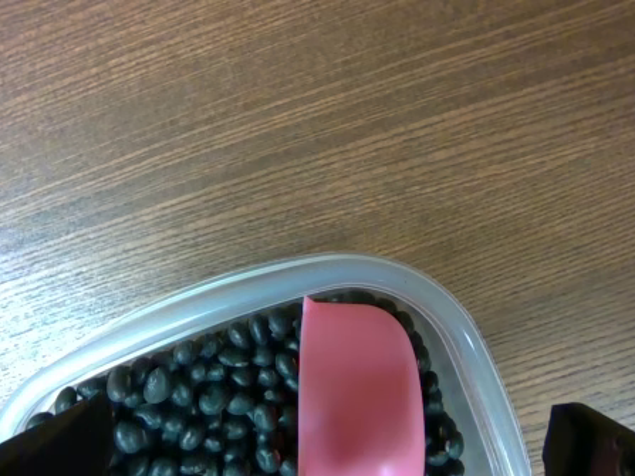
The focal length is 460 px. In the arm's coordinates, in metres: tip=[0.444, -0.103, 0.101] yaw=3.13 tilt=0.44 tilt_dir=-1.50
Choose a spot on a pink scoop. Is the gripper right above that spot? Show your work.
Pink scoop: pixel (351, 368)
Going straight down, the gripper lands at: (340, 382)
Error right in the image ~ 0.003 m
Error up in the image ~ 0.004 m
Image right, in the arm's axes = (cos(yaw), sin(yaw)) = (cos(3.13), sin(3.13)) = (-1.000, 0.012)
Image up, in the arm's axes = (-sin(yaw), cos(yaw)) = (-0.012, -1.000)
Move = error right * image right + error up * image up = 0.003 * (-1.000, 0.012) + 0.004 * (-0.012, -1.000) = (-0.003, -0.004) m
Target = tip + move = (0.444, -0.103) + (-0.003, -0.004) = (0.441, -0.107) m
Distance to move = sqrt((-0.003)**2 + (-0.004)**2) = 0.005 m
Lined up (within 0.02 m)? 0.005 < 0.02, so yes
